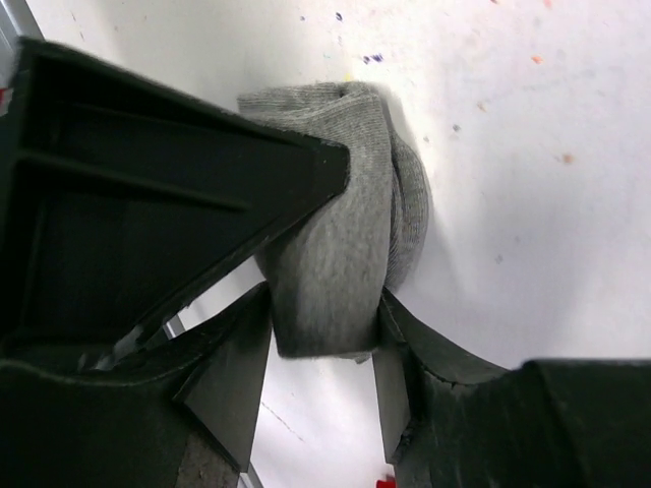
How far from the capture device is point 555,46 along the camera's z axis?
9.7 cm

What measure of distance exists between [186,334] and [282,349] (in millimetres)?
43

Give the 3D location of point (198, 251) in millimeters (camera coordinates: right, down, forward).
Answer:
(-33, 2, 97)

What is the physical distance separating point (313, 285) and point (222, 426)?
4.9 centimetres

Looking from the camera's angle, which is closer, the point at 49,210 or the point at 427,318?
the point at 49,210

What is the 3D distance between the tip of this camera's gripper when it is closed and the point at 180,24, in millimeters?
115

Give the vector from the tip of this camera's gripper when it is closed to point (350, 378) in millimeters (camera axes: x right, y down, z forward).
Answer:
(14, 56, 68)

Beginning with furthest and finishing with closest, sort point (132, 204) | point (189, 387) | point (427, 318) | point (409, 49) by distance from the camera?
point (427, 318), point (409, 49), point (132, 204), point (189, 387)

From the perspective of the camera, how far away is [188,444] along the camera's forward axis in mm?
69

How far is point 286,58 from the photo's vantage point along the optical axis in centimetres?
13.6

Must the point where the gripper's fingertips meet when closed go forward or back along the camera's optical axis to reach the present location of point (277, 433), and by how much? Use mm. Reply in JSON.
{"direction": "forward", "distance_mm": 160}

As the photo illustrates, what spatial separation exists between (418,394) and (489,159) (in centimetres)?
8.2

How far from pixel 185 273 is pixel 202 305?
0.584 feet

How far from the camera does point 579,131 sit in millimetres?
104

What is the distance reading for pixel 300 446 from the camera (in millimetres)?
300

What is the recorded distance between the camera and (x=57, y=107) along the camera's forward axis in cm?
8.6

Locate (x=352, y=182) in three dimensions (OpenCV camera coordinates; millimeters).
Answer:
(6, -18, 120)

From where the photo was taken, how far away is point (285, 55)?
0.136 m

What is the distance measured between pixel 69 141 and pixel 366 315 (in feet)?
0.304

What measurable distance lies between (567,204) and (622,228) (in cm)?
1.5

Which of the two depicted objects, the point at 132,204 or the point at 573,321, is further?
the point at 573,321

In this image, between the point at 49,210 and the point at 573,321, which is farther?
the point at 573,321

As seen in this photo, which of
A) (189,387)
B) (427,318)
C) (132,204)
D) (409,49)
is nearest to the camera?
(189,387)

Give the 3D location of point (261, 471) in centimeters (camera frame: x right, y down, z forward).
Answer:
(-6.8, 21.8, 37.7)

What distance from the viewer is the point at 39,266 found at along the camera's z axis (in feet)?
0.270

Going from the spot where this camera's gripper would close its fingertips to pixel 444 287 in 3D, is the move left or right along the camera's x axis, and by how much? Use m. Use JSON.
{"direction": "right", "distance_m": 0.047}

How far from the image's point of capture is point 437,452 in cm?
6.1
